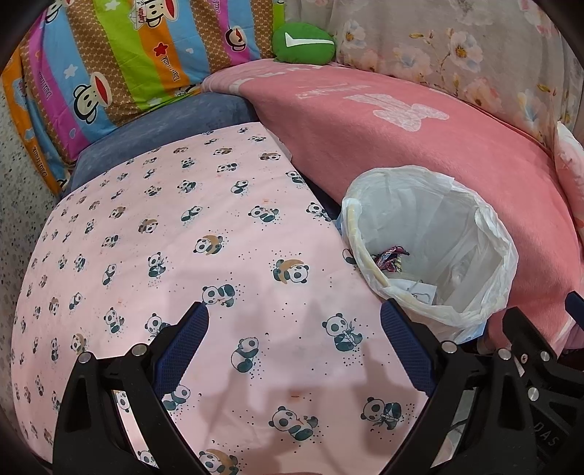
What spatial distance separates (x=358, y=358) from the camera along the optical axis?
6.38 inches

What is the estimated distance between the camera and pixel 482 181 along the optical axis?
0.27 meters

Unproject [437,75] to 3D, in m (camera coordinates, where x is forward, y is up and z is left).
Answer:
(0.621, 0.691, -0.619)

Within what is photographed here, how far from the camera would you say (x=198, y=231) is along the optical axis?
0.26 metres

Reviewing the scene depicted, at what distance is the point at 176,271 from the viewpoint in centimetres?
22.6

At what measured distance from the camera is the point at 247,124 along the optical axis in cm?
48.7

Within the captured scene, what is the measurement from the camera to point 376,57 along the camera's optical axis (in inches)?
31.35

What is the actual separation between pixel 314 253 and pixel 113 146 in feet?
2.54

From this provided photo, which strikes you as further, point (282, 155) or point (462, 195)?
point (282, 155)

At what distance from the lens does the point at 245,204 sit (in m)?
0.29

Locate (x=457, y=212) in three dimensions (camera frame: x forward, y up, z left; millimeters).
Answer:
(297, 40, -272)

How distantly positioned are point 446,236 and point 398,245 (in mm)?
106

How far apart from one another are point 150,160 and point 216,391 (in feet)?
1.53

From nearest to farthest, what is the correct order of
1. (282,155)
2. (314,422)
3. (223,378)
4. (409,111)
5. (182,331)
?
1. (182,331)
2. (314,422)
3. (223,378)
4. (282,155)
5. (409,111)

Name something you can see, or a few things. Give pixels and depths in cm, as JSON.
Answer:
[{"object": "table", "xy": [183, 227], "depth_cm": 26.9}]

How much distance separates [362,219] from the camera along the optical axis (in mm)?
331

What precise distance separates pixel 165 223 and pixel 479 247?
18.33 inches

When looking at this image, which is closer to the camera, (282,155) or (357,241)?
(357,241)
